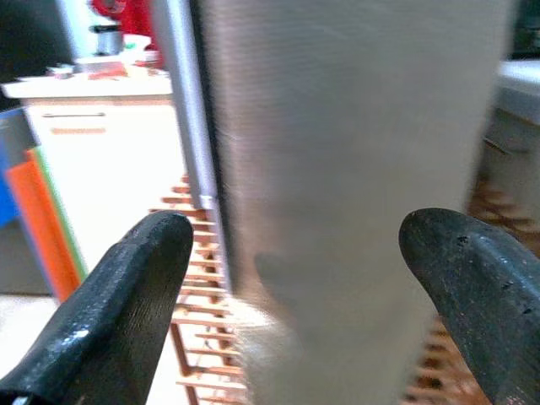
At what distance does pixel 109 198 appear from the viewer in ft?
3.40

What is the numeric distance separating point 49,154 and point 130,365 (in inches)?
45.31

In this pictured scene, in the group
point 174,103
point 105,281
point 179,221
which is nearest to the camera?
point 105,281

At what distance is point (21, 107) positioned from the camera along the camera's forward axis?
0.96 metres

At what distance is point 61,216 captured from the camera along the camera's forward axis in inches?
42.04

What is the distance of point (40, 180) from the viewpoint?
101.1cm

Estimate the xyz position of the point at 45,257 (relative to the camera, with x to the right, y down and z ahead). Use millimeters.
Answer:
(-718, 187, 1068)

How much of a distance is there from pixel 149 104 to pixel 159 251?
2.960ft

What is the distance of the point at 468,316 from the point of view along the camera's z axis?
0.238 feet

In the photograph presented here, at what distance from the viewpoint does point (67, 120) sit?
94.7 centimetres

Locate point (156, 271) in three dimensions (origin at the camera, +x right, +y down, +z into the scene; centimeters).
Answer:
(-2.6, 1.6, 7.6)

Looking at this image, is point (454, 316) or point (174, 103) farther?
point (174, 103)

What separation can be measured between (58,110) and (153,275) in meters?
1.07

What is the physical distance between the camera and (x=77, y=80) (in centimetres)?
94.7

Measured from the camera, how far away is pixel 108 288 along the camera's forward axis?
0.06 metres

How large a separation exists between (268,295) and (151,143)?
0.89m

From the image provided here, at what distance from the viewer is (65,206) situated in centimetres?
108.0

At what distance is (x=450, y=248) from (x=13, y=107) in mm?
1214

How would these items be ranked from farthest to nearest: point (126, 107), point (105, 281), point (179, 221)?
point (126, 107) > point (179, 221) > point (105, 281)

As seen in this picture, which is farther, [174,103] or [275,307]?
[174,103]

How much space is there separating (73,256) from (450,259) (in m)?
1.28

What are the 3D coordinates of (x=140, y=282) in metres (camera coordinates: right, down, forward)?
(-0.026, 0.017, 0.067)

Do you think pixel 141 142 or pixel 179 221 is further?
pixel 141 142
